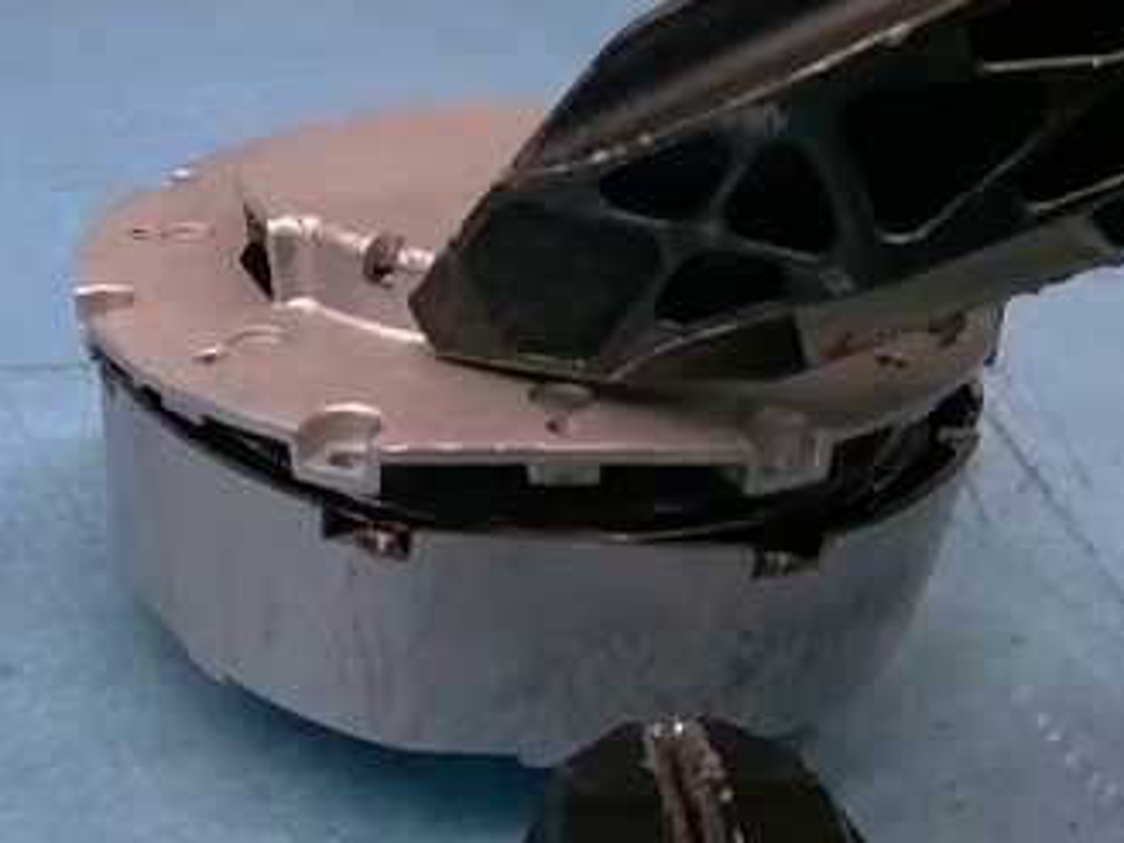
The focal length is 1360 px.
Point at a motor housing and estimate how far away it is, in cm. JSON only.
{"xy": [515, 594], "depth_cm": 10.8}
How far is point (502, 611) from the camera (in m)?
0.109
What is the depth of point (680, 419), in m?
0.103
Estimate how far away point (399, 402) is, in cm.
10.3
